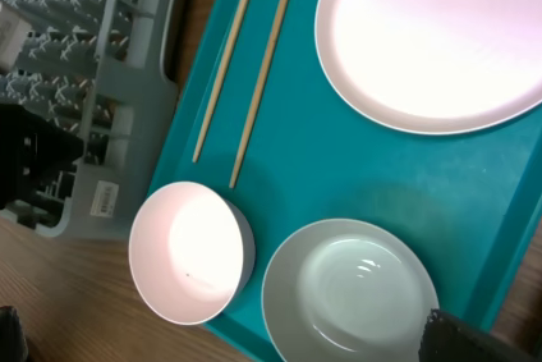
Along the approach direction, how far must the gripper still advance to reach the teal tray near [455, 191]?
Approx. 0.195 m.

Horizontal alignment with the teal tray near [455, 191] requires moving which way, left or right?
Going by the photo, right.

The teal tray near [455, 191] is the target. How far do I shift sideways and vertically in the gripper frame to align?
It's 0.168 m right and 0.060 m down.

